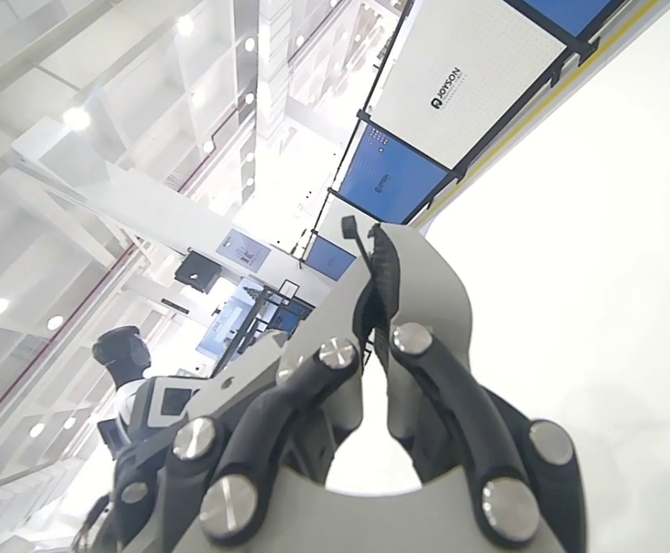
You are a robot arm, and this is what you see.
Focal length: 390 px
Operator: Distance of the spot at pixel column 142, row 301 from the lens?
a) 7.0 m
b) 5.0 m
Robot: a
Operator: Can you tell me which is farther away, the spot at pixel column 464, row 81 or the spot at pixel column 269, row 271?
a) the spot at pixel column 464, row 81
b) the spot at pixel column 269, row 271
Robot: b
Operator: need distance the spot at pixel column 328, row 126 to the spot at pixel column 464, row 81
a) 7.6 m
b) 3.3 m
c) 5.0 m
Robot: c
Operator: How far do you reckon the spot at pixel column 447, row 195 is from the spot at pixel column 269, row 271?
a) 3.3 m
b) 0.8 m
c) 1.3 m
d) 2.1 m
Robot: a
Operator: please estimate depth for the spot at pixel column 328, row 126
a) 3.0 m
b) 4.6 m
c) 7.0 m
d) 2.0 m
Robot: c
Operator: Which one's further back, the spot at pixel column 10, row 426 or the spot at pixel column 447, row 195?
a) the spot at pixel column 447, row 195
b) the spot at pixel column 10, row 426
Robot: b
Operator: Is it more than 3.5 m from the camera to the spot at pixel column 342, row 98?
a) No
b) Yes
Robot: b
